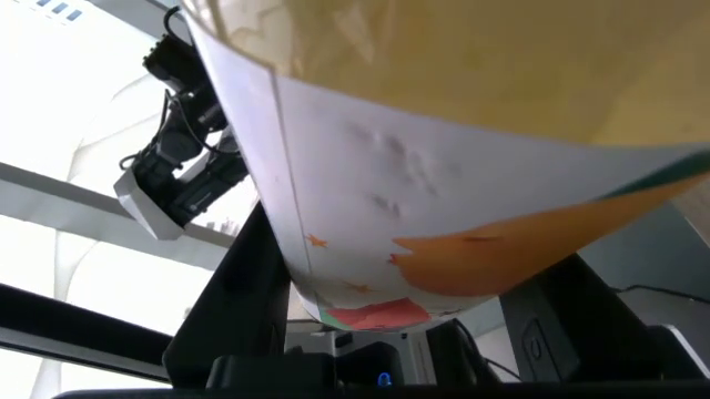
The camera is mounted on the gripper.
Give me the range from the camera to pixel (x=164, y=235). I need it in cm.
It's about 56.7cm away.

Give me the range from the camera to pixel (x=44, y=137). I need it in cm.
It's about 137.4cm away.

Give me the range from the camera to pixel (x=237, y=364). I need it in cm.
It's about 6.5cm away.

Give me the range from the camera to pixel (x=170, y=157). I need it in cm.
It's about 49.8cm away.

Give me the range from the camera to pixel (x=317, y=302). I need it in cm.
It's about 10.1cm away.

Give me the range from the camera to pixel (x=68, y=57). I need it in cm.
It's about 162.8cm away.

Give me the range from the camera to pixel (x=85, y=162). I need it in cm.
Around 142.0cm.

